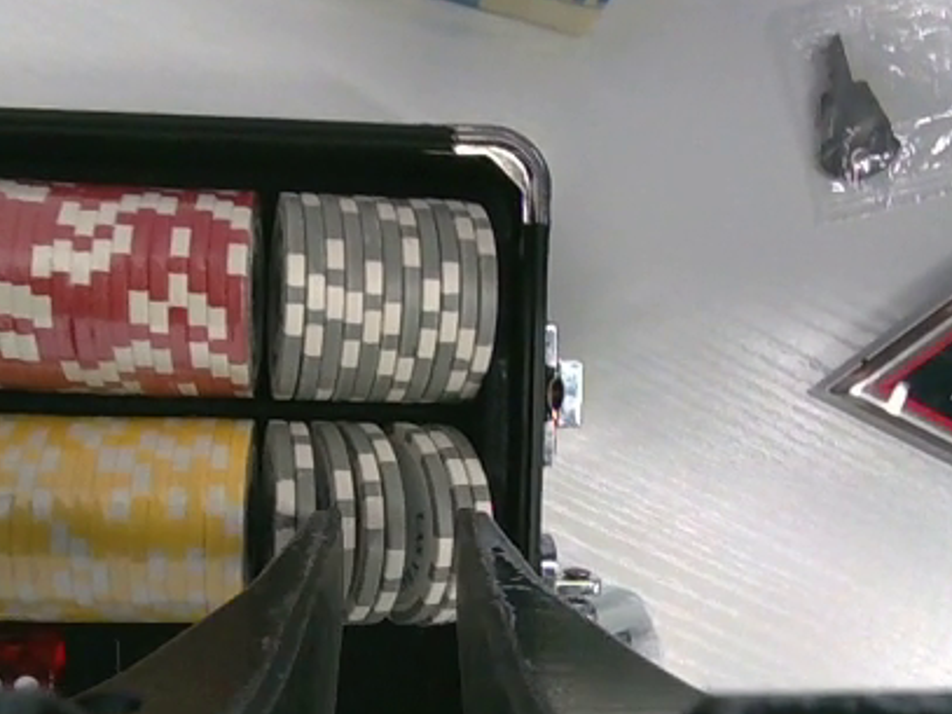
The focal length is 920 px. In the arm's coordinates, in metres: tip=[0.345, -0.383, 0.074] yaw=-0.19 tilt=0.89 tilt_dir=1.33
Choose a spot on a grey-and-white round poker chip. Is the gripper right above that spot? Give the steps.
Grey-and-white round poker chip: pixel (359, 434)
Spot straight below the gripper: (394, 522)
Offset right in the image ≈ -0.006 m
Offset up in the image ≈ 0.016 m
Image right, in the arm's axes = (cos(yaw), sin(yaw)) = (cos(-0.19), sin(-0.19)) = (0.982, -0.189)
Image up, in the arm's axes = (-sin(yaw), cos(yaw)) = (0.189, 0.982)
Move = offset right * image right + offset up * image up = -0.006 * (0.982, -0.189) + 0.016 * (0.189, 0.982) = (-0.003, 0.017) m
Goal = tip + move = (0.345, -0.383) + (-0.003, 0.017) = (0.342, -0.366) m
Length of the move = sqrt((-0.003)^2 + 0.017^2) = 0.017 m
Lined up (within 0.02 m)? 0.017 < 0.02, so yes
